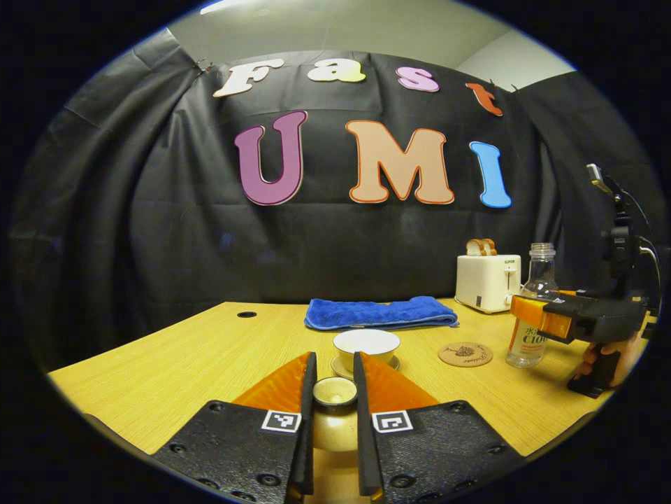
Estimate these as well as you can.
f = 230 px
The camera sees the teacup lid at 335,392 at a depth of 9.9 cm.
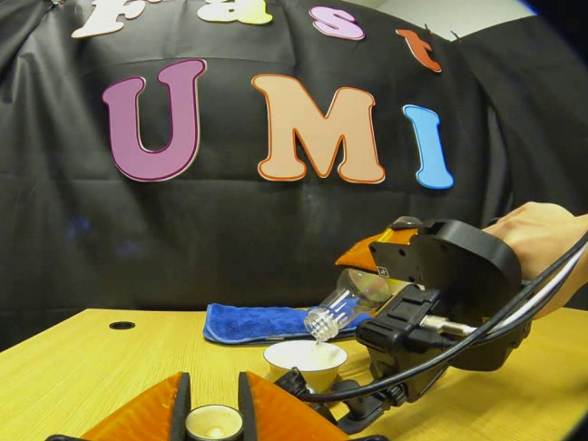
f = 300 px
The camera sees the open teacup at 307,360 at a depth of 26.2 cm.
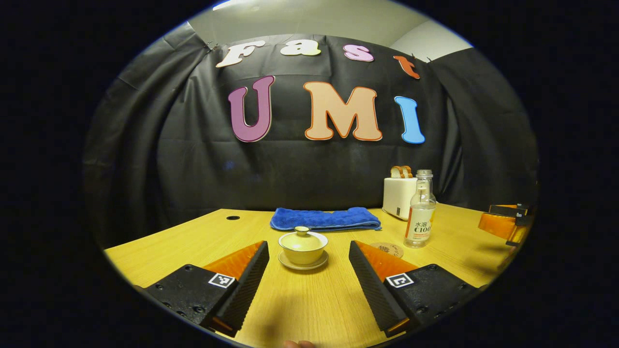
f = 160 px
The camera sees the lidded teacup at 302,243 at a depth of 22.8 cm.
